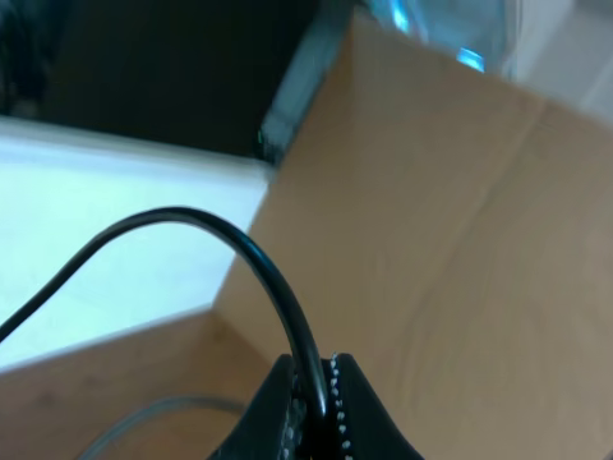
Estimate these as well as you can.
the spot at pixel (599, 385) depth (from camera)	65.4 centimeters
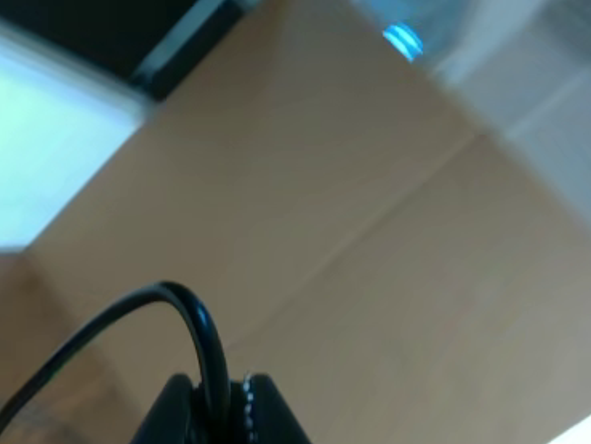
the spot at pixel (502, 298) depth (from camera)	79.1 centimeters
